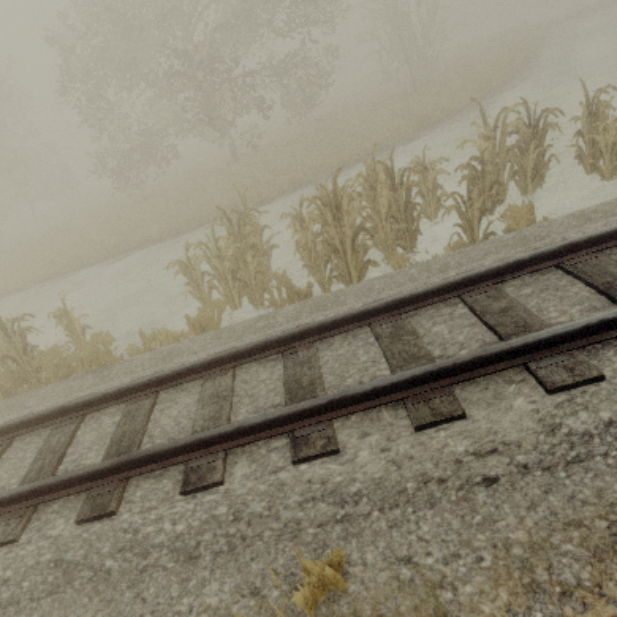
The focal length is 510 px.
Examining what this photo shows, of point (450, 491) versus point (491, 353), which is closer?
point (450, 491)

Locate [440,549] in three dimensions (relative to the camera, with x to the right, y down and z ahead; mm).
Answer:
(819, 1510, 3058)

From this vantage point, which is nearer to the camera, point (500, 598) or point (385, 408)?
point (500, 598)

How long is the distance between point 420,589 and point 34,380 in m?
7.78

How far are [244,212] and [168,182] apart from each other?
2318 cm

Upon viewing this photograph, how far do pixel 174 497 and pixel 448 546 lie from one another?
2.21 m

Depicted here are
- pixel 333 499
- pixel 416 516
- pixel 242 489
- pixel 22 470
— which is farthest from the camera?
pixel 22 470

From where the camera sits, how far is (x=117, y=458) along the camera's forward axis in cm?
438

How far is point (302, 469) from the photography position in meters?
3.88

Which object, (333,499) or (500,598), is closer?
(500,598)

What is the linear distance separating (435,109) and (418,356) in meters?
19.1

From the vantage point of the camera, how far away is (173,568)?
349 centimetres

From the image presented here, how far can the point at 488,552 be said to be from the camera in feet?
9.70

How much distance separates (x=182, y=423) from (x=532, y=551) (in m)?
3.39

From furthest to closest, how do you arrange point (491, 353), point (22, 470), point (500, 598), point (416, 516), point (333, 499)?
point (22, 470) → point (491, 353) → point (333, 499) → point (416, 516) → point (500, 598)

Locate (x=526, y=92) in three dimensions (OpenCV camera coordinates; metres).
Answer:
(7.61, -7.47, 20.20)

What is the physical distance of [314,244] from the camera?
28.4ft

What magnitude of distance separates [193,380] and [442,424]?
300cm

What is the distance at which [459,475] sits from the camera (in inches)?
138

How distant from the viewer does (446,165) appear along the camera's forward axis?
15.0 m

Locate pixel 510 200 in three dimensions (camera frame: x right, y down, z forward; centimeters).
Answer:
(397, -206, 1098)

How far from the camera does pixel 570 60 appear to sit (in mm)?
23215

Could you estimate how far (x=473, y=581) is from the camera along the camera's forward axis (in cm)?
282
